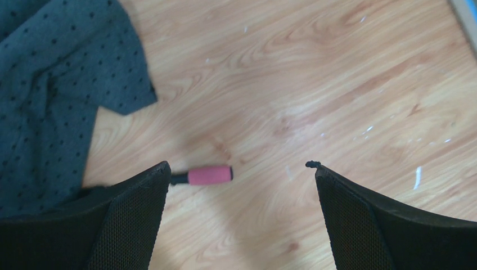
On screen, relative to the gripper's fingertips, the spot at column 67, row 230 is lower.
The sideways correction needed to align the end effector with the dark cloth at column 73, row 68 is 20cm to the left.
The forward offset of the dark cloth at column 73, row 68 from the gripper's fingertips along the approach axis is 16cm.
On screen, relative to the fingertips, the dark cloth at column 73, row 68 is higher.
